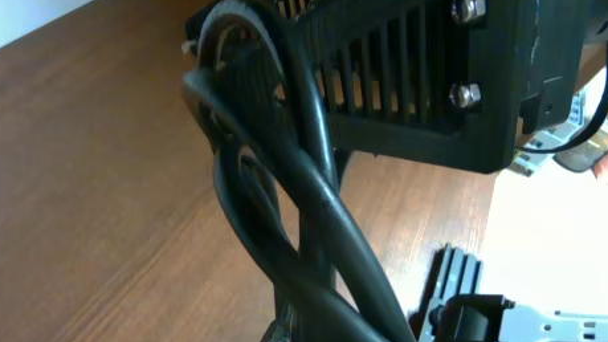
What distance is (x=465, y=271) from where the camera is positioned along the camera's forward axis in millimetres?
598

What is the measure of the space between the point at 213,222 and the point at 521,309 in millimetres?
379

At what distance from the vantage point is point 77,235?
0.52 m

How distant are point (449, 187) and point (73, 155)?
1.877 ft

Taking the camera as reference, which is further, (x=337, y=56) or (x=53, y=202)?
(x=53, y=202)

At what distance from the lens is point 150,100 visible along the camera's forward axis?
692mm

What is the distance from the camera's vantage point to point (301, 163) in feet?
0.29

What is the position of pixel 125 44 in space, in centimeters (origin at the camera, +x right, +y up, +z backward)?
(-30.9, 21.9, -76.7)

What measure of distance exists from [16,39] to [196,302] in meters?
0.54

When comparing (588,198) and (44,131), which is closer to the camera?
(44,131)

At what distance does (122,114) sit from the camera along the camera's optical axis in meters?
0.66

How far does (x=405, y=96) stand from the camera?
11.2 cm

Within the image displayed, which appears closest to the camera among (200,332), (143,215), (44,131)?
(200,332)

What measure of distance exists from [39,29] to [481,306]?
0.79 meters

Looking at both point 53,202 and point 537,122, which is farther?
point 53,202

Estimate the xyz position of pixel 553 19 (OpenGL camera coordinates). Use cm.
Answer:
(6.2, 3.8, -10.6)

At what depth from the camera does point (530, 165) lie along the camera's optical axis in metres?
2.19

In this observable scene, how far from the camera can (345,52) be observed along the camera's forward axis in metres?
0.11

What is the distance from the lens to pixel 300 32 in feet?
0.35

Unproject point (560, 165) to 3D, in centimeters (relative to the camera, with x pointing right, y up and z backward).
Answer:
(143.2, 3.3, -233.2)

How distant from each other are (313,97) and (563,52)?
0.07 m

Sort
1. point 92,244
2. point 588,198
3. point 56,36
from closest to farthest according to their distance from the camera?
1. point 92,244
2. point 56,36
3. point 588,198

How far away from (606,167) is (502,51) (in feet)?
8.68
